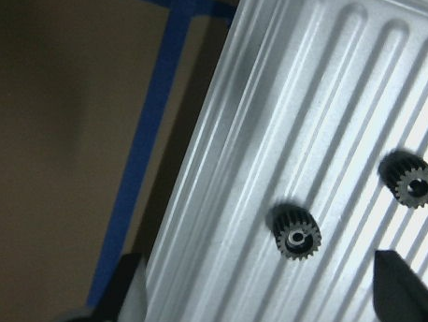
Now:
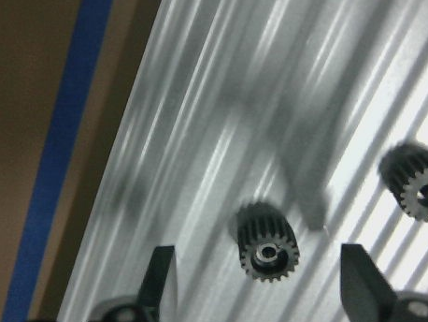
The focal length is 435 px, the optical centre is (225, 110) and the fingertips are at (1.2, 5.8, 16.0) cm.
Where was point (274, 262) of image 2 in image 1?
[302, 245]
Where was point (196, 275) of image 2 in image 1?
[241, 259]
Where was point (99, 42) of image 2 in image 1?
[170, 85]
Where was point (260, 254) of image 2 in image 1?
[291, 238]
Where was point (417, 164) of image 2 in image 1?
[406, 165]
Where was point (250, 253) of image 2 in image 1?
[284, 238]
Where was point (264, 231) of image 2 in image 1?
[295, 220]
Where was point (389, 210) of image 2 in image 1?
[387, 201]
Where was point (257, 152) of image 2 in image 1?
[287, 161]
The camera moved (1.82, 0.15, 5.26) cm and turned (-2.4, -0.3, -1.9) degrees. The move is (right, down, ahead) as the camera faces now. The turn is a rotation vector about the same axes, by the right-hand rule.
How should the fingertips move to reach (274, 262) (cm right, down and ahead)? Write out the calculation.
In image 1: (302, 245)
Lens distortion: small
Without the rotation = (302, 245) rotated by (2.4, 0.3, 1.9) degrees = (299, 228)
Disparity in y = 228 - 262 = -34 px
Pixels from centre = 228 - 110 = 118 px
Depth = (focal length · move down - pixels from centre · move ahead) / disparity = (435 · 0.15 - 118 · 5.26) / (-34) = (65.25 - 620.68) / (-34) = -555.43 / (-34) = 16.3 cm
Right of the camera = (x - centre x) · depth / focal length = (274 - 225) · 16.3 / 435 = 1.8 cm
Down from the camera = (y - centre y) · depth / focal length = (262 - 110) · 16.3 / 435 = 5.7 cm
From the fingertips = (right, down, depth) - fingertips = (1.8, 5.7, 16.3) - (1.2, 5.8, 16.0) = (0.6, -0.1, 0.3) cm
If I closed now, would that point be between the fingertips? yes
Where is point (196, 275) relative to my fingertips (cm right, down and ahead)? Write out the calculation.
In image 1: (241, 259)
Lens distortion: small
Without the rotation = (241, 259) rotated by (2.4, 0.3, 1.9) degrees = (238, 239)
Disparity in x = 238 - 196 = 42 px
Pixels from centre = 238 - 225 = 13 px
Depth = (focal length · move right - pixels from centre · move ahead) / disparity = (435 · 1.82 - 13 · 5.26) / 42 = (791.7 - 68.38) / 42 = 723.32 / 42 = 17.2 cm
Right of the camera = (x - centre x) · depth / focal length = (196 - 225) · 17.2 / 435 = -1.1 cm
Down from the camera = (y - centre y) · depth / focal length = (275 - 110) · 17.2 / 435 = 6.5 cm
From the fingertips = (right, down, depth) - fingertips = (-1.1, 6.5, 17.2) - (1.2, 5.8, 16.0) = (-2.3, 0.7, 1.2) cm
If I closed now, would that point be between the fingertips? maybe
